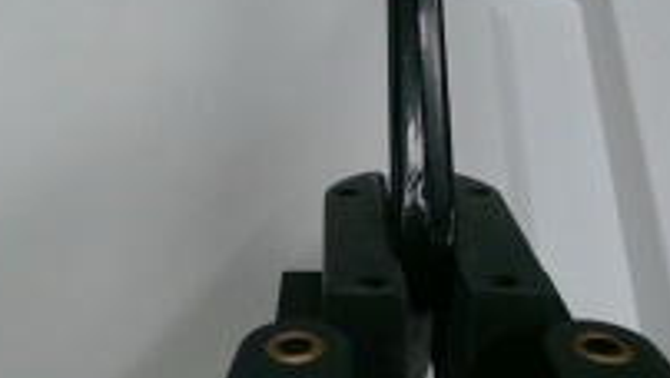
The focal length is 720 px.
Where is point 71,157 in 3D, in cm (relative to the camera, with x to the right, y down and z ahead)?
(-5.3, -0.6, 14.3)

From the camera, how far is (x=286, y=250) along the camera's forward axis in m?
0.147

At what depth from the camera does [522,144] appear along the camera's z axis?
189mm

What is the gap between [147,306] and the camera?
12.6cm

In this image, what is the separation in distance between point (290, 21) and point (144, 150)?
56mm

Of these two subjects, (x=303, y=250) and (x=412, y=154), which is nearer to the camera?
(x=412, y=154)

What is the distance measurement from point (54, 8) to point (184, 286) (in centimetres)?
8.0

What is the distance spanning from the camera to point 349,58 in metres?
0.183

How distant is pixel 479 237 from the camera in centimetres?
9.0

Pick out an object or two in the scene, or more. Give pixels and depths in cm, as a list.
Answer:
- handle bar (412,44): 9.6 cm
- lid (131,127): 15.5 cm

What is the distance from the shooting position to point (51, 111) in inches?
5.91

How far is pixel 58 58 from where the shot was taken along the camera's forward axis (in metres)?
0.161

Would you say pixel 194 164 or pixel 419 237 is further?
pixel 194 164

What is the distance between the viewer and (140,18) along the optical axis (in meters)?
0.172

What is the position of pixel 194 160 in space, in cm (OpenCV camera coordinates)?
(-3.0, -0.6, 15.5)

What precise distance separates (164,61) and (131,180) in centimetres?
3.7

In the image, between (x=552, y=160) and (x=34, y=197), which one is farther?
(x=552, y=160)
